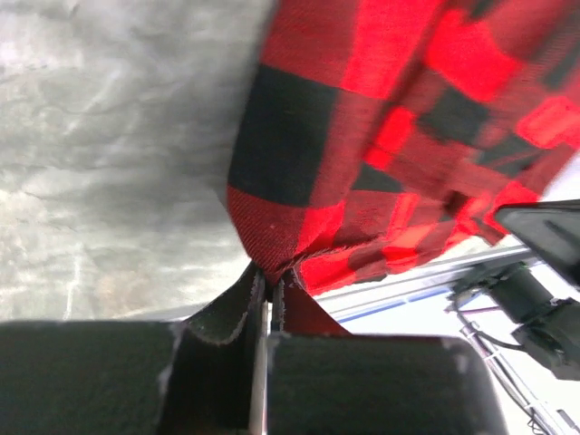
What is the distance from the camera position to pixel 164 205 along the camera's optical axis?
135mm

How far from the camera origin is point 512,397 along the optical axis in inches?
25.32

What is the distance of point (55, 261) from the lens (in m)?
0.132

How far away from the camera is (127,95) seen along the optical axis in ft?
0.322

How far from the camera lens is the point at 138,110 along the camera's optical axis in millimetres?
102

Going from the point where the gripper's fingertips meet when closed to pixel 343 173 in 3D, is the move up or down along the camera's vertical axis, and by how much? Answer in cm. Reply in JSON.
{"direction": "up", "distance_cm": 3.7}

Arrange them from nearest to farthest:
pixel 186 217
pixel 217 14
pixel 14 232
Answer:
pixel 217 14, pixel 14 232, pixel 186 217

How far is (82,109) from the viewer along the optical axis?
0.096m

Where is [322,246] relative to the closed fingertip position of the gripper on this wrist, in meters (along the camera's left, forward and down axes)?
(-0.023, 0.030, -0.004)

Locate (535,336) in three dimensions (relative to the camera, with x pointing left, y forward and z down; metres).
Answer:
(-0.300, 0.427, 0.142)

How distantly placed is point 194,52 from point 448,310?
55.1 centimetres

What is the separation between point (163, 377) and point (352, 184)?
0.467 ft

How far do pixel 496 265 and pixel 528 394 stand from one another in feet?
1.239

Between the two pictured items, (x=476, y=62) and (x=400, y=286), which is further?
(x=400, y=286)

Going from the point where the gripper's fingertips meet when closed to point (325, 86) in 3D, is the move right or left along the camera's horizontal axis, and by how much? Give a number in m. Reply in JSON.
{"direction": "right", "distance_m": 0.018}

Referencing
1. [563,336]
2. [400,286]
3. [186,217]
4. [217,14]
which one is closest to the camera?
[217,14]

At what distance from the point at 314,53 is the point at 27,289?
0.137 metres

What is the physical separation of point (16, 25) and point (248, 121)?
0.210 feet

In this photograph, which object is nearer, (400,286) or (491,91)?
(491,91)

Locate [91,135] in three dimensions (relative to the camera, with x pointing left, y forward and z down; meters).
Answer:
(0.057, 0.102, -0.024)

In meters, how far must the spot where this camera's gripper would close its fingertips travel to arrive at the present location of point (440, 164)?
0.095

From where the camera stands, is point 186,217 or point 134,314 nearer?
point 186,217

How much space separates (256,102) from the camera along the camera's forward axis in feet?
0.381

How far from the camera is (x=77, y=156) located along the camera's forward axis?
0.345 ft

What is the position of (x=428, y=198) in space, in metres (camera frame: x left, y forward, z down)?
(-0.079, 0.200, -0.012)

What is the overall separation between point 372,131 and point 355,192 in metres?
0.034

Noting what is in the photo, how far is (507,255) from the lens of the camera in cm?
46.3
